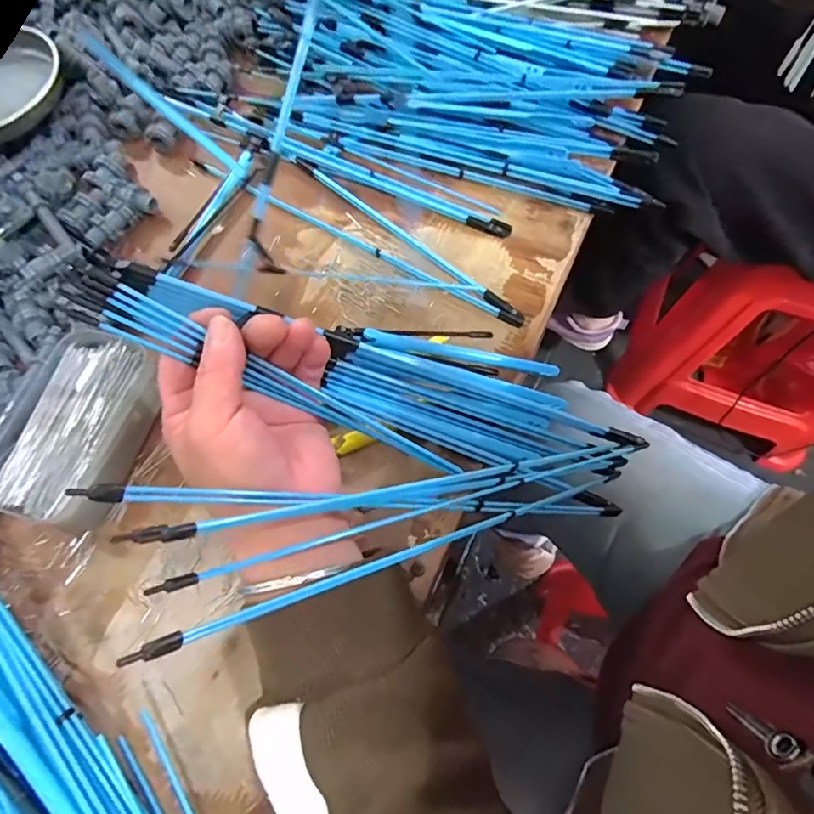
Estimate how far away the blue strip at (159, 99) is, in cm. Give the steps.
Endpoints: (80, 36), (244, 176)
True span ≈ 14.0 cm
Span in the image = √((244 - 80)² + (176 - 36)²) = 216 px
Focal length ≈ 520 px
Depth = focal length × true span / span in the image = 520 × 14.0 / 216 = 33.7 cm
